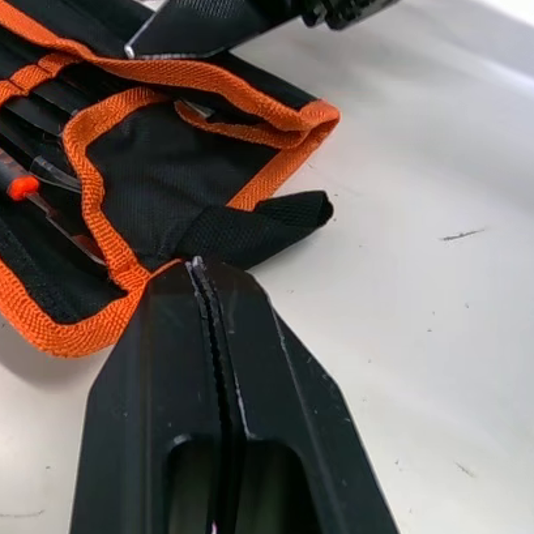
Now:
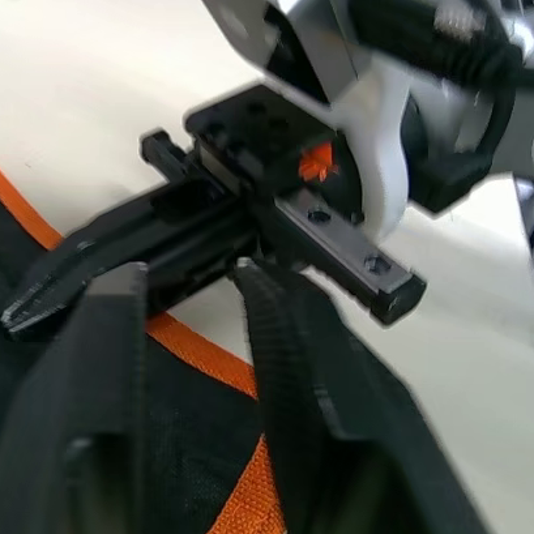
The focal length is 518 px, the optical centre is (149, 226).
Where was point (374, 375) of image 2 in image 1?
on the gripper
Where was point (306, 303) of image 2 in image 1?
on the gripper
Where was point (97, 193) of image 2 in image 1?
out of view
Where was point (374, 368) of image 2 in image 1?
on the gripper
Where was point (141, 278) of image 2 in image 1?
on the gripper
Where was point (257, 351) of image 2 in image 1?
on the gripper
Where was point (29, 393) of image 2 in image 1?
on the gripper
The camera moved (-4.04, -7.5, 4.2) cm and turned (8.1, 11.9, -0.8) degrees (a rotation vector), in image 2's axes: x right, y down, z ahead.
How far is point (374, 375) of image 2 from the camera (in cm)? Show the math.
In image 1: it moves with the camera, so can't triangulate
Depth by eye: about 6.7 cm
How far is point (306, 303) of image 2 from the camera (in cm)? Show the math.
In image 1: it moves with the camera, so can't triangulate
Depth by eye: about 7.8 cm
